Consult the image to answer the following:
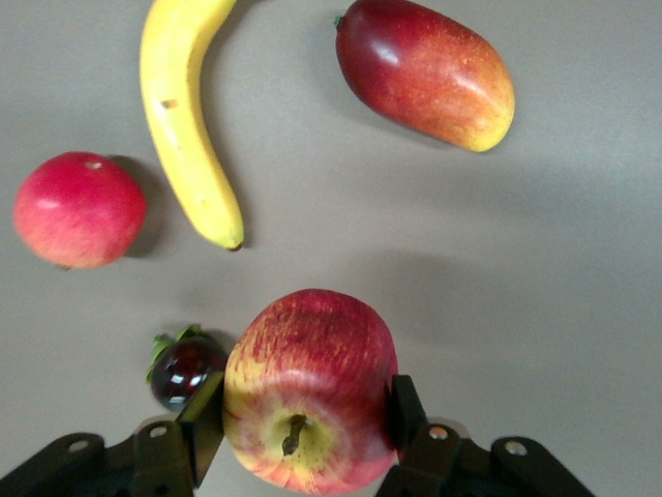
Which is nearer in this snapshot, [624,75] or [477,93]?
[477,93]

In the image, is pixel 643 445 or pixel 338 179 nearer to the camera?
pixel 338 179

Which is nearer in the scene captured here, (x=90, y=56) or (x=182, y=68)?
(x=182, y=68)

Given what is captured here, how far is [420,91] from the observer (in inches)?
8.98

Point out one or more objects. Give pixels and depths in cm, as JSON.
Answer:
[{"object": "apple", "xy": [310, 388], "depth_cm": 12.7}]

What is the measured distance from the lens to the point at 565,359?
0.324 m

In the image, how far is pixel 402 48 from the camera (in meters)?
0.219

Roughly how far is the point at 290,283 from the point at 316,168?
9.3 centimetres

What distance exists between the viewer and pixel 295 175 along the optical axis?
29.9cm

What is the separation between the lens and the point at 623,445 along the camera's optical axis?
34.1 centimetres

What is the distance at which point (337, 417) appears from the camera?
127 millimetres

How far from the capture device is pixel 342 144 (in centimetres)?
29.0

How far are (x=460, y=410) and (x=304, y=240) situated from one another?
19.8 cm

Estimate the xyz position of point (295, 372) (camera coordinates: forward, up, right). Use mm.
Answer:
(129, -38, -13)

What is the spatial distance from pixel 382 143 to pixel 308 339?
19.1 cm

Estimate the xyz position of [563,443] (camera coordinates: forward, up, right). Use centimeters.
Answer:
(34.5, -16.6, 19.9)

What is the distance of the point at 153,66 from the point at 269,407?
0.225 metres

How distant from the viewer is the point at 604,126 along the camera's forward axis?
0.275m
